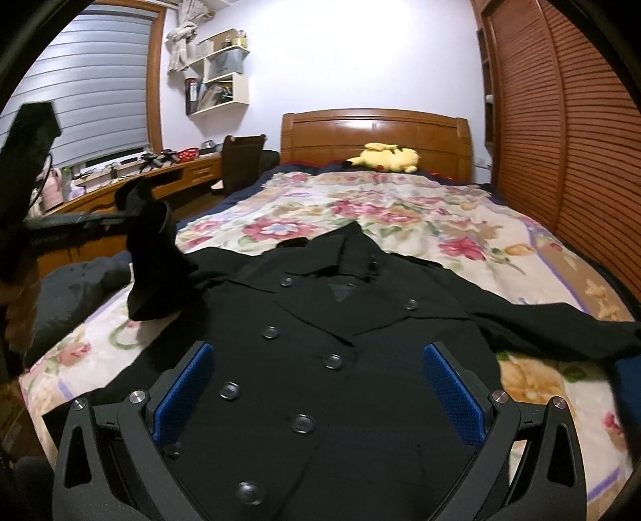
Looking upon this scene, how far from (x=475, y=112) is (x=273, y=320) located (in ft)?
5.464

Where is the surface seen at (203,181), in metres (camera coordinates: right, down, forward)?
(-0.710, -0.607, 1.359)

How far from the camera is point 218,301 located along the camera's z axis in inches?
12.40

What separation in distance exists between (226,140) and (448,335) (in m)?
1.132

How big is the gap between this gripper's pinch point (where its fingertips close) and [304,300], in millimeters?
196

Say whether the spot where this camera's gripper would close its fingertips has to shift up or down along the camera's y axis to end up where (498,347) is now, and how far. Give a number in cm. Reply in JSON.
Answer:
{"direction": "down", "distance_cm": 4.1}

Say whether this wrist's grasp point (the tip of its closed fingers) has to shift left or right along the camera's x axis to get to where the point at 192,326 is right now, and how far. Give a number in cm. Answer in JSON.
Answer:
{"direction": "left", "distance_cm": 15.3}

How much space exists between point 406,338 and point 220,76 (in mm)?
1899

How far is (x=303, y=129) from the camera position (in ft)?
4.666

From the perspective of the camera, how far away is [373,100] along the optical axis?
1262mm

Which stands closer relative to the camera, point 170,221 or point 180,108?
point 170,221

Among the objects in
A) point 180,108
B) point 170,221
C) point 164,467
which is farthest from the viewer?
point 180,108

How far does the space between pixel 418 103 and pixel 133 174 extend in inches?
66.61

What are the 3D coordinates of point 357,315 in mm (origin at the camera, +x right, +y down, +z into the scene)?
(45, 41, 301)

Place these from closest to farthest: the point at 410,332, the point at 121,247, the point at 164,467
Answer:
the point at 164,467
the point at 410,332
the point at 121,247

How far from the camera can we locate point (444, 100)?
1118mm

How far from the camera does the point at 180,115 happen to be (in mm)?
1355

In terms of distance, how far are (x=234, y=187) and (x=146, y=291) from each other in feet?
3.468

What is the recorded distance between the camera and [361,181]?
1.160m

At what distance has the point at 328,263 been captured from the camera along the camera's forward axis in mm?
393

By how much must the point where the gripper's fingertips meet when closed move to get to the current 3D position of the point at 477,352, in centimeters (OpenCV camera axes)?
(16.4, 3.9, 9.5)

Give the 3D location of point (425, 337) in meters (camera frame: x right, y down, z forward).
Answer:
(0.114, 0.061, 0.256)

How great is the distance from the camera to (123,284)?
0.390 meters

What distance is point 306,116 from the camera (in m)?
1.395

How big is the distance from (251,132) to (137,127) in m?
0.833

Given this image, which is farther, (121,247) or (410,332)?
(121,247)
